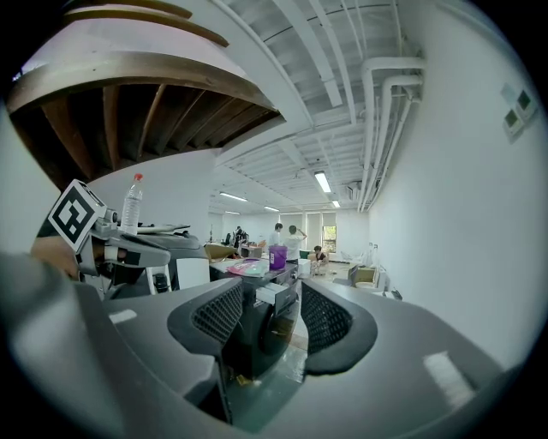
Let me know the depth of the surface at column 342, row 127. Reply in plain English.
The camera's distance to the surface at column 342, row 127 comes out to 1.13 m.

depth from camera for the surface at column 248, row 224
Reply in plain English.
By my estimate, the surface at column 248, row 224 is 6.02 m from the camera.

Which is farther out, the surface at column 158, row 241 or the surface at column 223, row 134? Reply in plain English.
Between the surface at column 223, row 134 and the surface at column 158, row 241, the one that lies farther from the camera is the surface at column 223, row 134.

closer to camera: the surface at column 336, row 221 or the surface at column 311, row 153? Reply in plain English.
In the comparison between the surface at column 336, row 221 and the surface at column 311, row 153, the closer to the camera is the surface at column 311, row 153.

